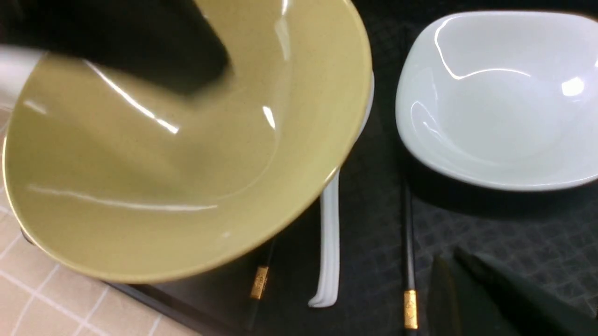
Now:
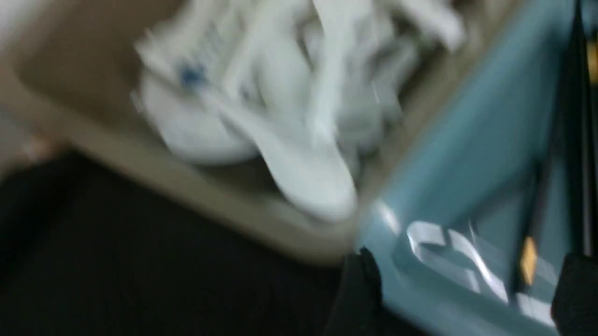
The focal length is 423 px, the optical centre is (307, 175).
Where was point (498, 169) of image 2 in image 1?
out of view
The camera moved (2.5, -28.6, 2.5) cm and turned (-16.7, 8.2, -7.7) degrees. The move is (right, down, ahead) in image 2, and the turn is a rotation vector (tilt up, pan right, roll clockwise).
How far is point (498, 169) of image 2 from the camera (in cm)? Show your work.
In image 1: out of view, so can't triangulate
Depth by eye ≈ 26.7 cm
